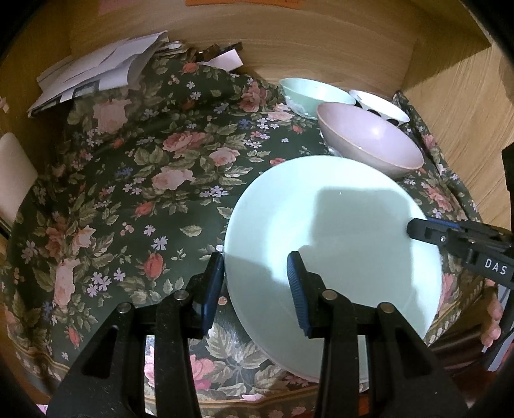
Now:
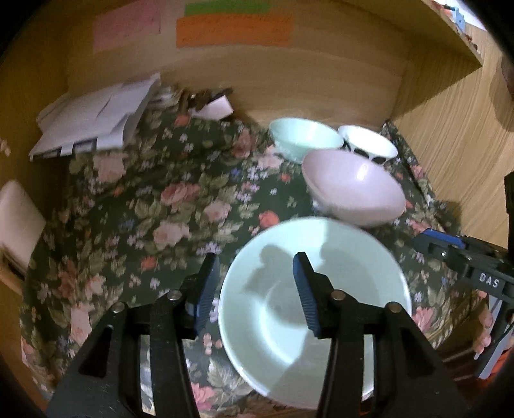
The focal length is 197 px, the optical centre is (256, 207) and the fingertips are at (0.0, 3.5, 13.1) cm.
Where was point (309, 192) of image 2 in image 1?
[324, 140]
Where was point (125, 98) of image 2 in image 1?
[131, 47]
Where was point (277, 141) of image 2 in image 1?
[287, 96]
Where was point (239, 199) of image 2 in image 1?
[248, 145]
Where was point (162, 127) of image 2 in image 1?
[168, 74]
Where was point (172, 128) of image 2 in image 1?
[179, 74]
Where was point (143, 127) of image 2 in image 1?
[148, 73]
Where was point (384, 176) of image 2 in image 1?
[399, 133]
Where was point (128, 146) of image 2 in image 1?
[132, 92]
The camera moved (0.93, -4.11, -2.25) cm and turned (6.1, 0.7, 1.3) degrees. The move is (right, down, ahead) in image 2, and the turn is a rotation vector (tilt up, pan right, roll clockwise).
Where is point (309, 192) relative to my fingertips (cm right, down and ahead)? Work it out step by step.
Match in image 1: (324, 140)
Lens distortion: too large to triangulate
Depth ≈ 29.2 cm
Right of the camera = (x - centre x) × depth / focal length = (309 - 256) × 29.2 / 197 = 7.9 cm
Down from the camera = (y - centre y) × depth / focal length = (192 - 207) × 29.2 / 197 = -2.2 cm
From the fingertips = (right, down, depth) - fingertips = (7.9, -2.2, 29.2) - (0.0, 3.5, 13.1) = (7.9, -5.7, 16.1) cm
Between the fingers? no
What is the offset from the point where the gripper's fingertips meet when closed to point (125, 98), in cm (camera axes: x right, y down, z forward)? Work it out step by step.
Match in image 1: (131, 47)
Lens distortion: too large to triangulate
Depth ≈ 19.1 cm
Right of the camera ≈ -17.7 cm
Down from the camera ≈ -14.5 cm
From the fingertips = (right, down, depth) - fingertips = (-17.7, -14.5, 19.1) - (0.0, 3.5, 13.1) = (-17.7, -18.0, 6.0) cm
Between the fingers? no
